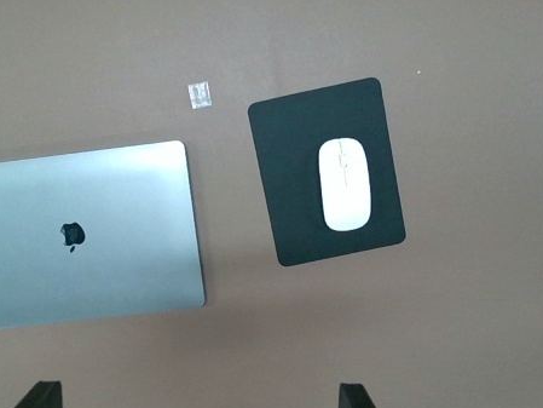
**distance camera the closed silver laptop at [76, 231]**
Around 565 mm

**How far back from the lens is the spot at pixel [491, 235]?**
Around 611 mm

**How far does the spot at pixel [42, 105] lie from the point of view of this shot?**
Around 558 mm

**Estimate the distance between the camera and the spot at pixel [350, 64].**
Around 578 mm

